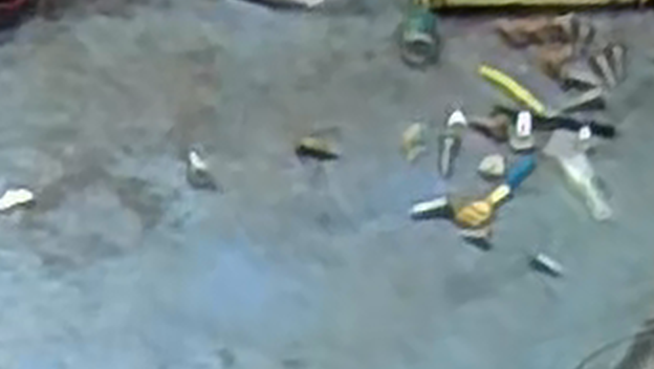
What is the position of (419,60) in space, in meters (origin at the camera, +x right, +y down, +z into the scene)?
(0.027, -0.037, 0.454)

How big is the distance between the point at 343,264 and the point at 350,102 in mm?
64

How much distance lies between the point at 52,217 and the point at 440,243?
4.19 inches

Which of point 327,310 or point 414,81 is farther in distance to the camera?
point 414,81

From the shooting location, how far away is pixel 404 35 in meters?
0.456

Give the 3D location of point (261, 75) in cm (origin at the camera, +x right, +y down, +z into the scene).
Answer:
(-2.0, -3.3, 46.0)

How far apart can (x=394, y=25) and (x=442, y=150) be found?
0.190 ft

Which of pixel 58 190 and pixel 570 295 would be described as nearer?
pixel 570 295

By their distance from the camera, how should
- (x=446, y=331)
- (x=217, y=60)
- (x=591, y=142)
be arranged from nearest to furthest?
(x=446, y=331) < (x=591, y=142) < (x=217, y=60)

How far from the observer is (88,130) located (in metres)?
0.449

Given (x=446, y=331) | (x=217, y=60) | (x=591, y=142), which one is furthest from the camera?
(x=217, y=60)

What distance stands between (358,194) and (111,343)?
0.080m

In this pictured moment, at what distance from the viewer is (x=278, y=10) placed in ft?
1.583

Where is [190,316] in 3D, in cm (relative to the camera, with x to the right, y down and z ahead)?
(-3.4, 3.3, 39.0)

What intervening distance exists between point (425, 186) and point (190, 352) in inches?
3.23

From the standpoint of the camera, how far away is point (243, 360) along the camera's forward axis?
37.5cm

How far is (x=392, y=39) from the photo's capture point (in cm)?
46.4

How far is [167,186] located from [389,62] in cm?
8.0

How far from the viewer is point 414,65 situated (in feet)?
1.491

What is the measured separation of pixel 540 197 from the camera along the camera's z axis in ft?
1.353

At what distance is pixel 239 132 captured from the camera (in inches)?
17.50

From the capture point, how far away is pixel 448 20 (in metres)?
0.470

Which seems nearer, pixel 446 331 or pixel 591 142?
pixel 446 331
